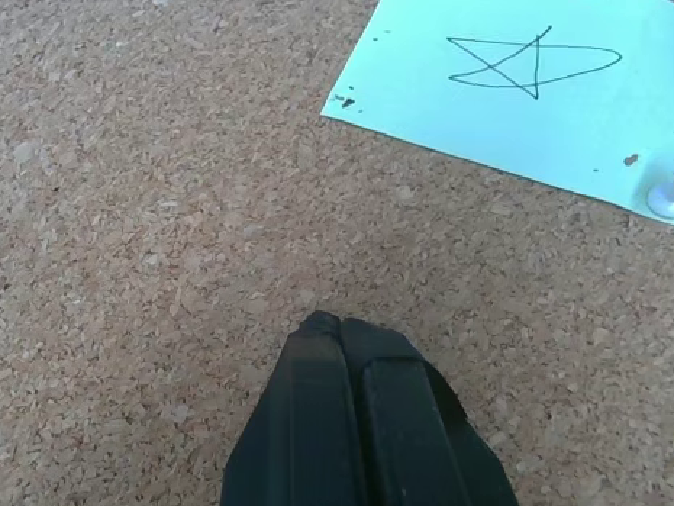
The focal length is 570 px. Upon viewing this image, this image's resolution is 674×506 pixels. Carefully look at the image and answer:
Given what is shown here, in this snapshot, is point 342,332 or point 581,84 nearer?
point 342,332

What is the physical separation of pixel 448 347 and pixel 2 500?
0.281ft

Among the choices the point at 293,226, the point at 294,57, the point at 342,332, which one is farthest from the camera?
the point at 294,57

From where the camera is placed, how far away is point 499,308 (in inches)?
4.31

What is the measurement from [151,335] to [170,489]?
29 millimetres

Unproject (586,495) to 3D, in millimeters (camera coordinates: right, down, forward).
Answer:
(41, 40, 94)

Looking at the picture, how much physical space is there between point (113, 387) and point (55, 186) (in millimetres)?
50

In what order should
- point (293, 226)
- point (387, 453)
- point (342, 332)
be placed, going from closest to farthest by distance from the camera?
point (387, 453) < point (342, 332) < point (293, 226)

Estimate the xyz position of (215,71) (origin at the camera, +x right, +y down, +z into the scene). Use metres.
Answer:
(-0.029, -0.043, 0.138)

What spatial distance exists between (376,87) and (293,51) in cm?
2.3

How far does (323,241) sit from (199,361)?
34 mm

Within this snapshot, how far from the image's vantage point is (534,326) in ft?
0.35

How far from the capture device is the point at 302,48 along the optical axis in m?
0.14

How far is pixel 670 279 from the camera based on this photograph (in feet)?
0.37

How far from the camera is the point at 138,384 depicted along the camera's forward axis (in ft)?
0.34

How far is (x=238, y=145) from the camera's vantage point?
0.419 feet

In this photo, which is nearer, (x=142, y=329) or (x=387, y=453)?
(x=387, y=453)

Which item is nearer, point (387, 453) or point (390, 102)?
point (387, 453)

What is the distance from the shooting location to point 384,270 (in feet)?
0.37

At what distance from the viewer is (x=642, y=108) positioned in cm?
12.9

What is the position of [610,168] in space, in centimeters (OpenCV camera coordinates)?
(5.6, -1.7, 12.2)

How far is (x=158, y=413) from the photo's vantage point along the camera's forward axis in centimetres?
10.1

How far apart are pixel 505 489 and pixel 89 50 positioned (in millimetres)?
138
